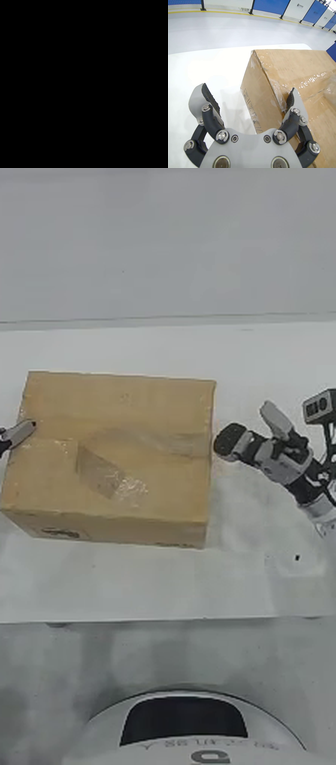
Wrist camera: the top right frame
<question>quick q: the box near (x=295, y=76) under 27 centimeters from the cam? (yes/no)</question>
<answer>yes</answer>
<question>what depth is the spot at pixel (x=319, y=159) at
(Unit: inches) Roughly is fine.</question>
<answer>4 inches</answer>
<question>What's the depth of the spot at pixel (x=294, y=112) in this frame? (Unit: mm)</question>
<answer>81 millimeters</answer>
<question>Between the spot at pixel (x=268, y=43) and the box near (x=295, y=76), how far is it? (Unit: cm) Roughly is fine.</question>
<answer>193 centimeters</answer>
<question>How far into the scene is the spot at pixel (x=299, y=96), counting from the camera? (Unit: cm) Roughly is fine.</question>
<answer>10 centimeters</answer>
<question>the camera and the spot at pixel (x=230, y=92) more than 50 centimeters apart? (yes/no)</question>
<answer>no</answer>
